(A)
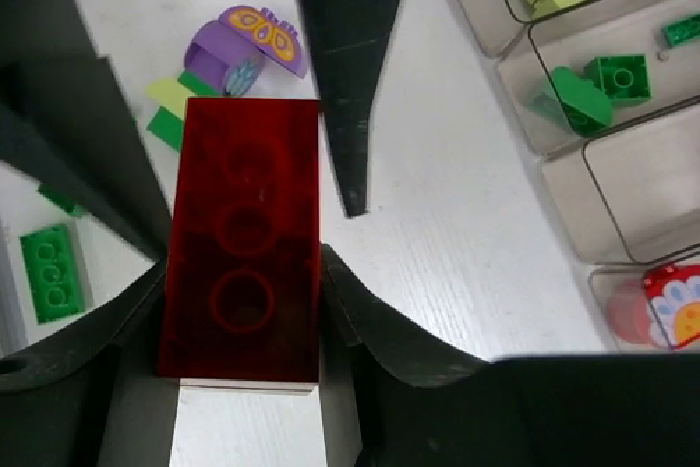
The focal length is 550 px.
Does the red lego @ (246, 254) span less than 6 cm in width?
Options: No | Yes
Yes
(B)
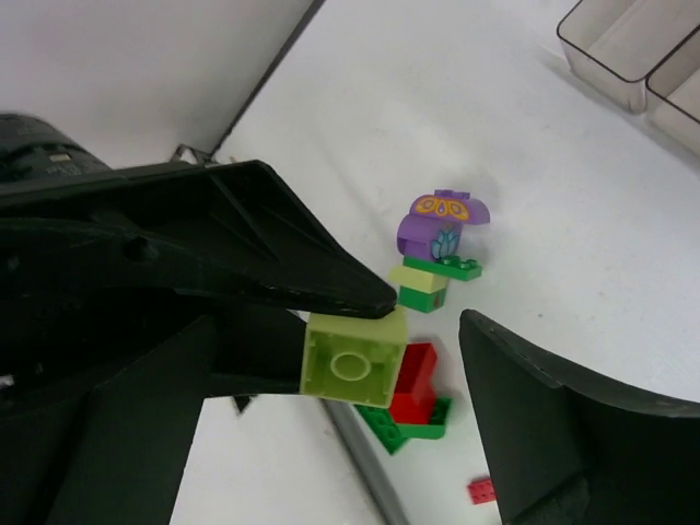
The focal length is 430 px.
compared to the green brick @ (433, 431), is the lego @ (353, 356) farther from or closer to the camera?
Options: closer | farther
closer
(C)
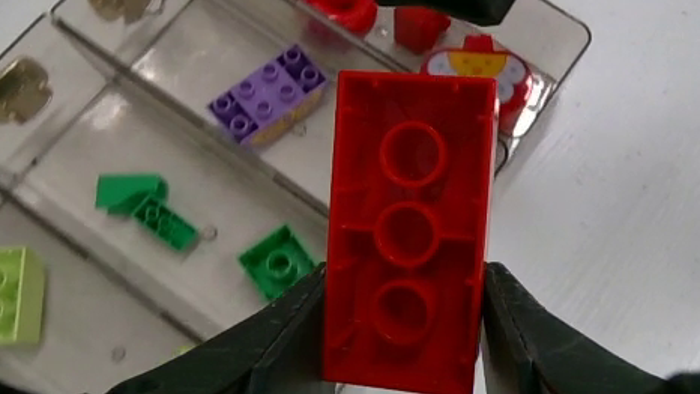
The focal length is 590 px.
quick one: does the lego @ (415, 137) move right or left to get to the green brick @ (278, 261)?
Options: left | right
left
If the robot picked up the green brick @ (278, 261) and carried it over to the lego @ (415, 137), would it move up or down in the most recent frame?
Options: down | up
up
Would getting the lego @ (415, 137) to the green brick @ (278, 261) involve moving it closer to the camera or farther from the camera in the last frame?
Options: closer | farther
farther
